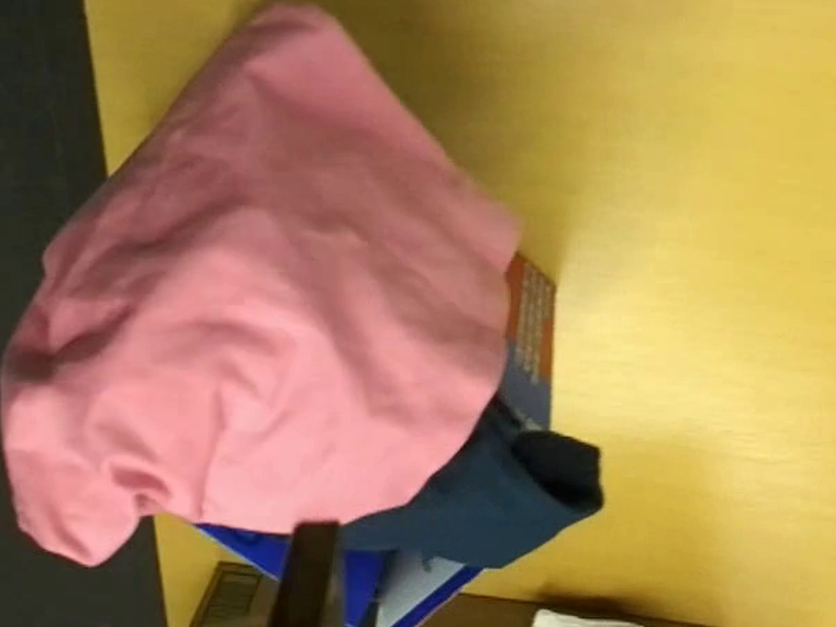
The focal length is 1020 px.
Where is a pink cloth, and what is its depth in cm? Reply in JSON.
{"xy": [256, 350], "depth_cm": 40.1}
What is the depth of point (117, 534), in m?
0.424
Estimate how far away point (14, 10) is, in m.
1.398
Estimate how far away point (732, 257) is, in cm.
66.2
